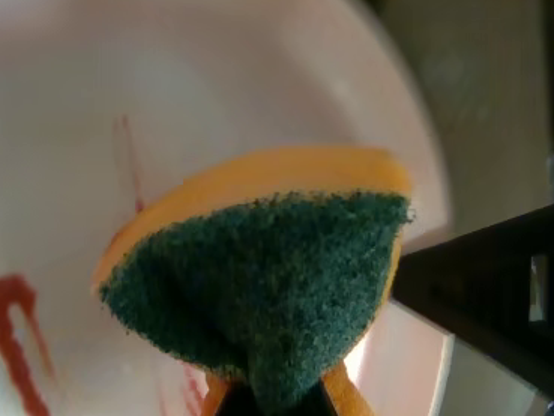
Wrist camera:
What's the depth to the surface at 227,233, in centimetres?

7.3

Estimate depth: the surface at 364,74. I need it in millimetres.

169

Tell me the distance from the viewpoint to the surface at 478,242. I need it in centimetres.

15.1

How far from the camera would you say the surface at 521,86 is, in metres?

0.240

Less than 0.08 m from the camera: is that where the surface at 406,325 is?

no

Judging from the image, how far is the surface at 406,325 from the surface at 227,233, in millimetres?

135

